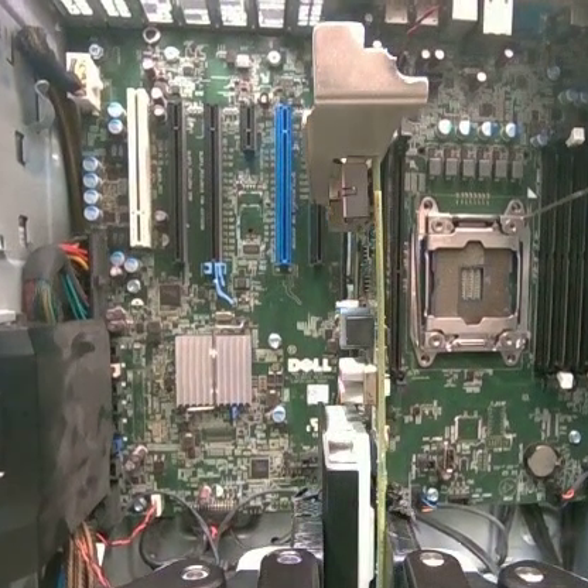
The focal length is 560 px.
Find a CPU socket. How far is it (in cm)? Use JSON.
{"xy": [468, 257], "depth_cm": 34.2}
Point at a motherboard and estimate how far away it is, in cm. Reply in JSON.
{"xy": [238, 304], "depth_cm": 33.3}
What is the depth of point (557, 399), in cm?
36.0
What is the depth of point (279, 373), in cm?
33.8
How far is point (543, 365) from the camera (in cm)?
35.2
